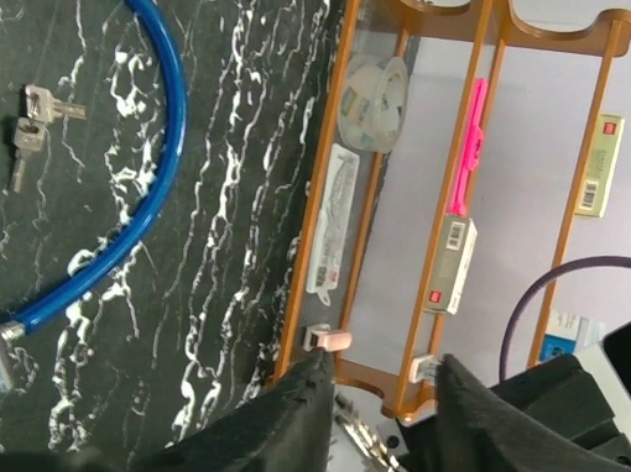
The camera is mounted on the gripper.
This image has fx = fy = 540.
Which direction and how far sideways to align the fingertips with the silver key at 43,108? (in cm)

Left 19.1 centimetres.

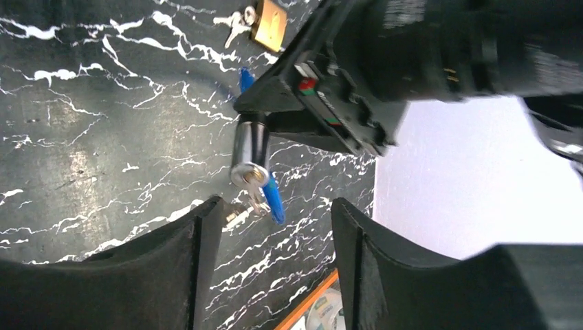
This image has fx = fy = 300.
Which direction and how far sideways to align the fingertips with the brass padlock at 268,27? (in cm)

Left 2.0 centimetres.

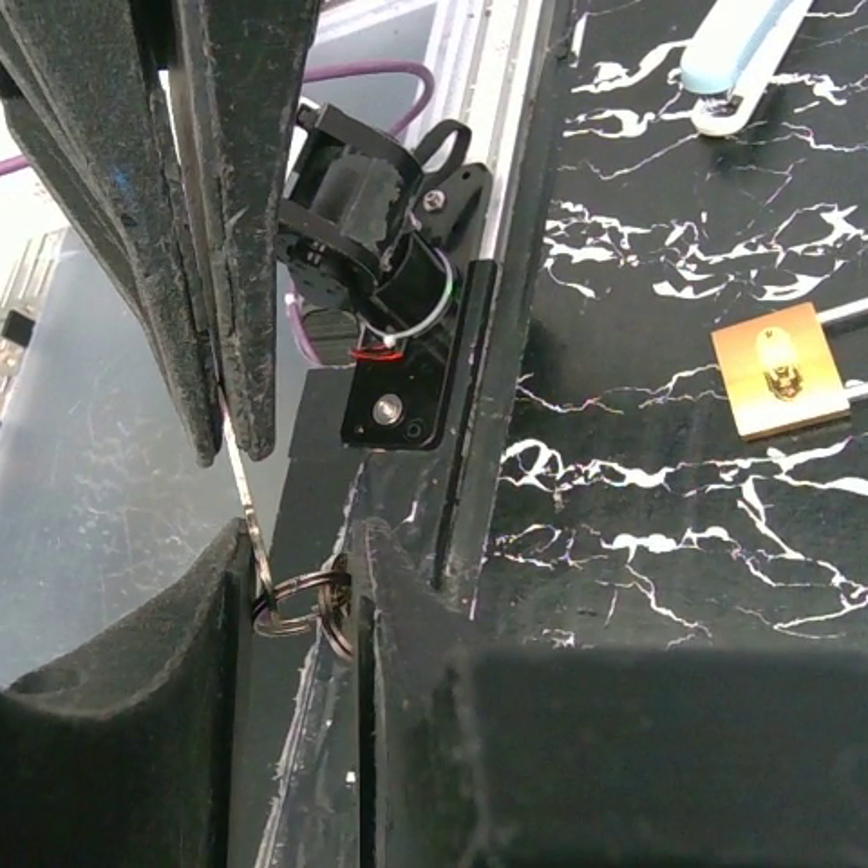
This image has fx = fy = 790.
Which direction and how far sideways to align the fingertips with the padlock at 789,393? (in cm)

Right 20.8 centimetres.

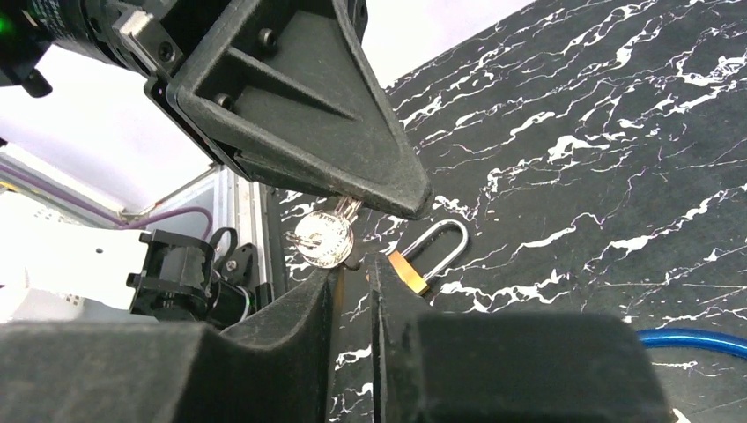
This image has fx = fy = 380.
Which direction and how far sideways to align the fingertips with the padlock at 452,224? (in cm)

Right 9.4 centimetres.

